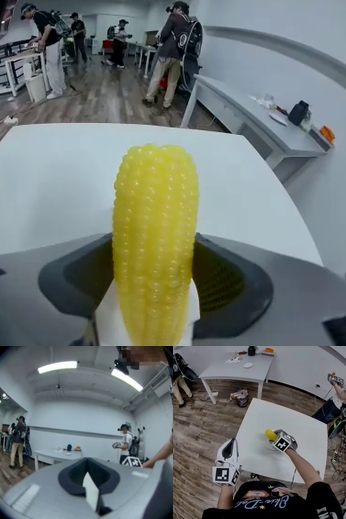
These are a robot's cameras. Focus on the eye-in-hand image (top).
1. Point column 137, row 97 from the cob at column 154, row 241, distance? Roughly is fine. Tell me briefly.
Around 2.6 m, point to point.
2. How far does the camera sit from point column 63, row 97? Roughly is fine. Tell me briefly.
1.7 m, roughly.
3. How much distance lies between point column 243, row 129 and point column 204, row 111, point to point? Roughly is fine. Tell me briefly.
1.0 m or so.
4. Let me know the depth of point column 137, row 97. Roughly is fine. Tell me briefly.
The camera is 2.2 m from point column 137, row 97.
